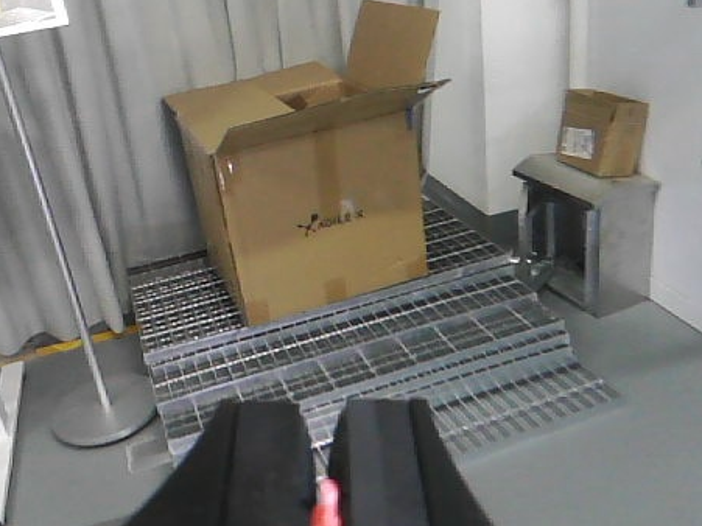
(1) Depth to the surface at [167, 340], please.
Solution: 1.866 metres
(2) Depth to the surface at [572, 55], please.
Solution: 2.219 metres
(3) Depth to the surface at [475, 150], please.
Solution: 2.480 metres
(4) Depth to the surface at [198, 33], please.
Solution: 2.140 metres
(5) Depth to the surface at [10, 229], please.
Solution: 2.109 metres
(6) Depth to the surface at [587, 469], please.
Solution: 1.622 metres
